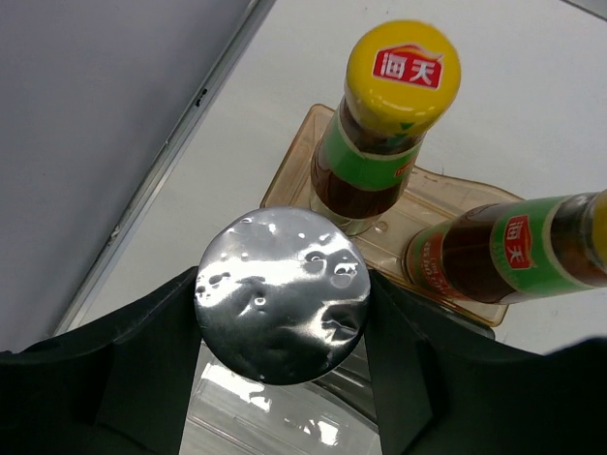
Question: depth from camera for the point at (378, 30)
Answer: 11.2 centimeters

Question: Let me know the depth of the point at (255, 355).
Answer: 11.8 centimeters

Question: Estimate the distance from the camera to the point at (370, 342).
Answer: 13.0 centimeters

